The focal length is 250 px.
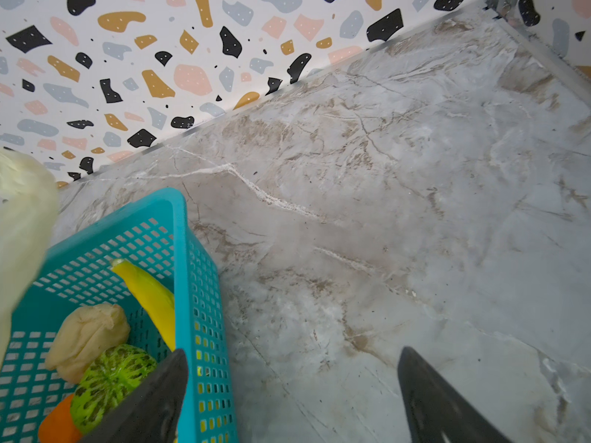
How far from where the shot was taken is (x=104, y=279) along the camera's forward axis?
0.293 meters

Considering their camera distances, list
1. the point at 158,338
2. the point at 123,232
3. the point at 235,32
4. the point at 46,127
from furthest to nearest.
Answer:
the point at 46,127, the point at 235,32, the point at 158,338, the point at 123,232

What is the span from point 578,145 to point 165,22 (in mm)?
520

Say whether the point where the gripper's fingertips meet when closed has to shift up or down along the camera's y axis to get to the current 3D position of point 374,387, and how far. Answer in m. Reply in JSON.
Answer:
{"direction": "down", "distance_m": 0.079}

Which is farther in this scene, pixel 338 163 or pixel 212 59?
pixel 212 59

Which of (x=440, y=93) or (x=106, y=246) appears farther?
(x=440, y=93)

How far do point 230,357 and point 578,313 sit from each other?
293 millimetres

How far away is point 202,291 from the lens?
0.234 meters

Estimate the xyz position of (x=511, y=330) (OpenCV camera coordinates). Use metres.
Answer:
(0.166, 0.079, 0.193)

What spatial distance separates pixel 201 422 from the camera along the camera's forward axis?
0.163m

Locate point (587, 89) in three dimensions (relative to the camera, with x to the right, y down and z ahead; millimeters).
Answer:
(343, -146, 293)

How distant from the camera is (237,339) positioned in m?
0.262

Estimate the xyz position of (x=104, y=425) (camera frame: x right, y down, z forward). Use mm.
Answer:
(-47, 47, 61)

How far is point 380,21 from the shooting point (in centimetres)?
39.8

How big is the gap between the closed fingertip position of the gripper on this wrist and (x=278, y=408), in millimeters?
167

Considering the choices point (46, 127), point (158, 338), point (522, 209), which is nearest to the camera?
point (522, 209)

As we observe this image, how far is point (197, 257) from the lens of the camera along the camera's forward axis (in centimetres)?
24.6

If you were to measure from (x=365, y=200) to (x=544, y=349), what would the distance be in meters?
0.181

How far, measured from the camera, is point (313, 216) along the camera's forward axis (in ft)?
0.972

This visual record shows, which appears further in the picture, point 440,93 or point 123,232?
point 440,93

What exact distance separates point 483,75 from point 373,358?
334 mm

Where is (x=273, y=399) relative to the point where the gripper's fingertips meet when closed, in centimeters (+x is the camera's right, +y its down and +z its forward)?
(-1.8, 10.2, 13.2)

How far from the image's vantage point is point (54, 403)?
26.8 centimetres

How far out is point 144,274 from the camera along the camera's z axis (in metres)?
0.283

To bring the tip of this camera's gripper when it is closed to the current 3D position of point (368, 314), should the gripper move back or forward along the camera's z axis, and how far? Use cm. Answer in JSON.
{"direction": "forward", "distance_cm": 13.7}

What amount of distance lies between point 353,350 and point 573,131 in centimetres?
28.9
